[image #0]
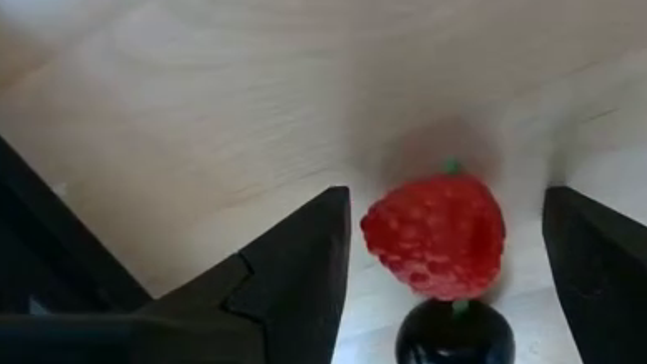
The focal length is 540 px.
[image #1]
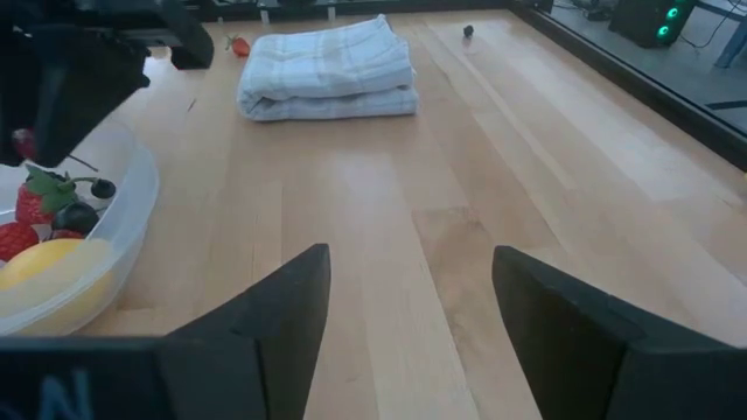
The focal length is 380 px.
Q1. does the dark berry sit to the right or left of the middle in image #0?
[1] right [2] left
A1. [1]

